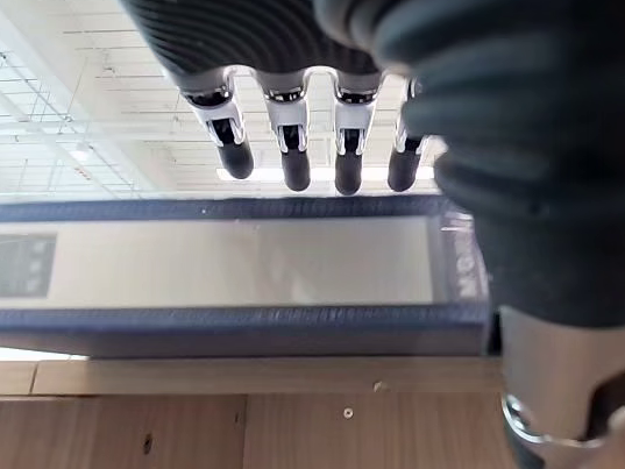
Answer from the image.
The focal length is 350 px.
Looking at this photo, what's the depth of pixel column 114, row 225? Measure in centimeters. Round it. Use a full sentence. From the lens, pixel column 114, row 225 is about 12 centimeters away.
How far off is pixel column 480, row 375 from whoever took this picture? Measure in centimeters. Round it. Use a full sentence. From where the picture was taken, pixel column 480, row 375 is about 17 centimeters away.
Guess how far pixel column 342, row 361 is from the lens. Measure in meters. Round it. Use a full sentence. From the viewpoint of this photo, pixel column 342, row 361 is 0.18 meters away.
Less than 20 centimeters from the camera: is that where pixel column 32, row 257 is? yes
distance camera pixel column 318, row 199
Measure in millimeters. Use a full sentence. From where the picture was taken, pixel column 318, row 199 is about 121 millimeters away.
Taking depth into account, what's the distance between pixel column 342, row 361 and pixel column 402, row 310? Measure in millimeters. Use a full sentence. The vector from pixel column 342, row 361 to pixel column 402, row 310 has a length of 81 millimeters.
